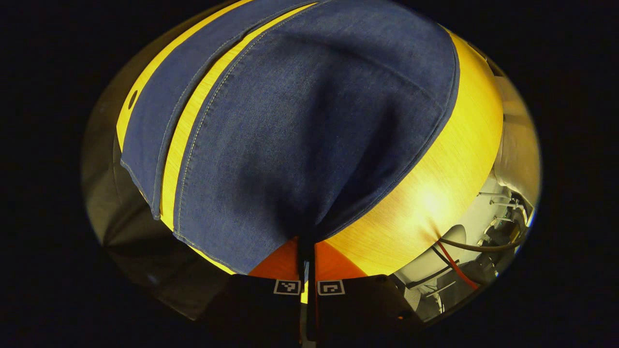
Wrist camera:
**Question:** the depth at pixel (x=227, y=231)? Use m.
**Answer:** About 0.127 meters

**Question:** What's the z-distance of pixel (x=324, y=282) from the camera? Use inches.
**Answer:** About 2.4 inches

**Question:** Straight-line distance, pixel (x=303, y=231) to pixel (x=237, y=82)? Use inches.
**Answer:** About 5.8 inches

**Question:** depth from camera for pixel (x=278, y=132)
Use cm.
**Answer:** About 10.0 centimeters

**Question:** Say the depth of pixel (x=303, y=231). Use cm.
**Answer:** About 11.9 centimeters

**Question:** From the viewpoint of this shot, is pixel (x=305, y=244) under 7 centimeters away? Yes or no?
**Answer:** No

